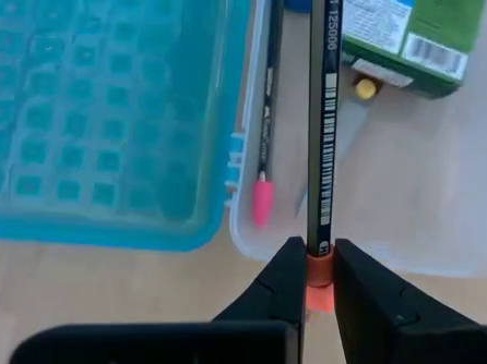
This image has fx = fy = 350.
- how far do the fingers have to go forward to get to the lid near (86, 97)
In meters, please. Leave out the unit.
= 0.088
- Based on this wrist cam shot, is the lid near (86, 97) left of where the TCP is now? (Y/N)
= Y
